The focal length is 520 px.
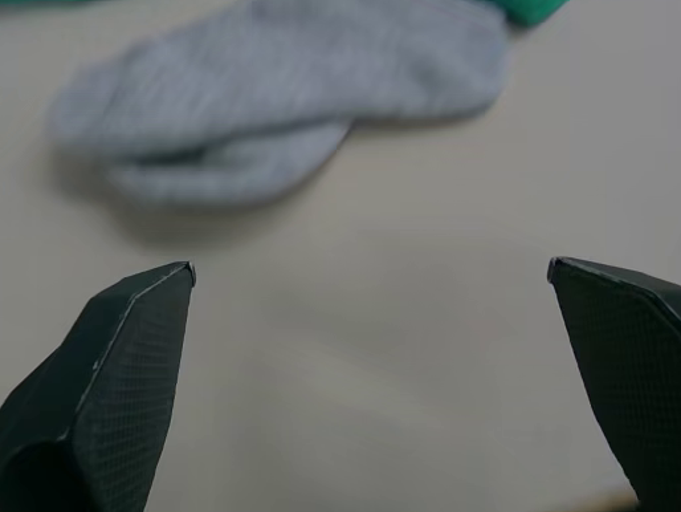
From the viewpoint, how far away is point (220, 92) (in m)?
0.18

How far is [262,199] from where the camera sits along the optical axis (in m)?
0.17

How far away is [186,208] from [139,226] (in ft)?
0.05

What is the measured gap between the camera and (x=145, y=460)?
0.07m

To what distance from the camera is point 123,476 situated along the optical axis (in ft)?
0.21

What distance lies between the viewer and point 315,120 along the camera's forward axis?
182 mm

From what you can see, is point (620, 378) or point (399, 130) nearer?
point (620, 378)

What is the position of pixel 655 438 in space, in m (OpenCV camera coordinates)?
(0.042, 0.025, 0.073)

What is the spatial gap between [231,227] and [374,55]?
0.300ft

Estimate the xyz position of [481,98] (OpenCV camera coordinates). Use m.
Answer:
(0.051, -0.057, 0.189)

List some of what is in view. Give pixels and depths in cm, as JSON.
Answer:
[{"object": "socks", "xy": [289, 84], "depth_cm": 19.1}]

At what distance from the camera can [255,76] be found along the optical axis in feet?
0.64

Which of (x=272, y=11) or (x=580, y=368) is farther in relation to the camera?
(x=272, y=11)

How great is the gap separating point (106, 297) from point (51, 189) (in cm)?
12.9

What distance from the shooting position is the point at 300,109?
182mm

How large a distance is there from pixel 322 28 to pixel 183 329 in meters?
0.17

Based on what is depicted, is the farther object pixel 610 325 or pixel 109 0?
pixel 109 0

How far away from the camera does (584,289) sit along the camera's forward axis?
0.300ft
